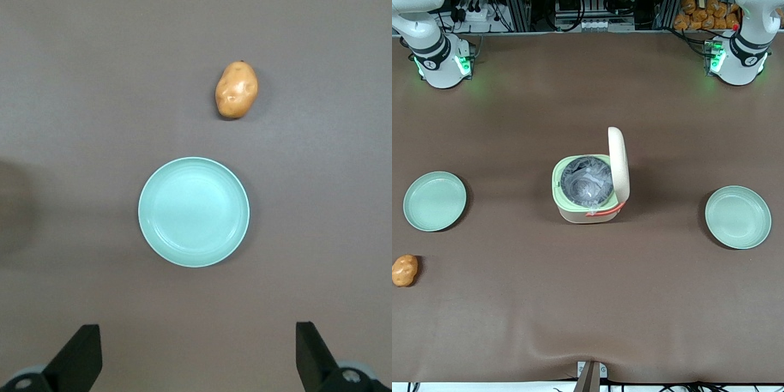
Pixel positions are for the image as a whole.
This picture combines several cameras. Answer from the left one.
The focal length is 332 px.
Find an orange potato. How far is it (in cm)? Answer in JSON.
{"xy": [236, 89], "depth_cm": 52.9}
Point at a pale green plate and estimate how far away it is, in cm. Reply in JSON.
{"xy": [193, 212], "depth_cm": 60.0}
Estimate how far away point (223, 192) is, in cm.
59.3
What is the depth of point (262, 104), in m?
0.582
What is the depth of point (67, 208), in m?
0.613
